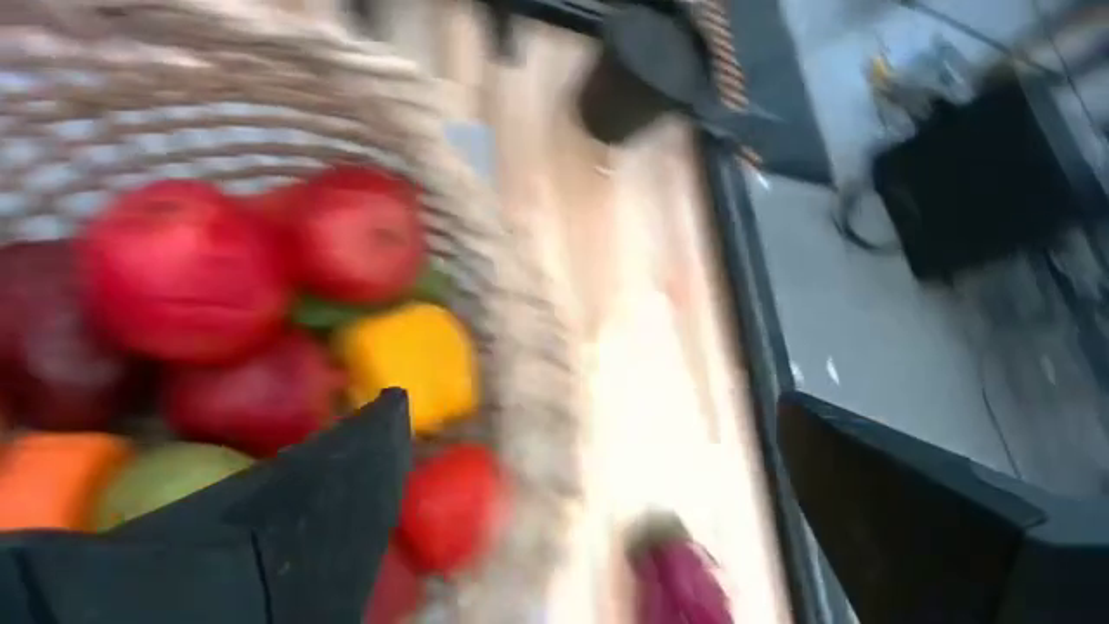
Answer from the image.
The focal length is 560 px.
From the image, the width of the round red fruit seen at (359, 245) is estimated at 0.068 metres.
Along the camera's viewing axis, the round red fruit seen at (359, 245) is 0.285 metres out.
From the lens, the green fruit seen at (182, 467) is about 0.239 metres away.
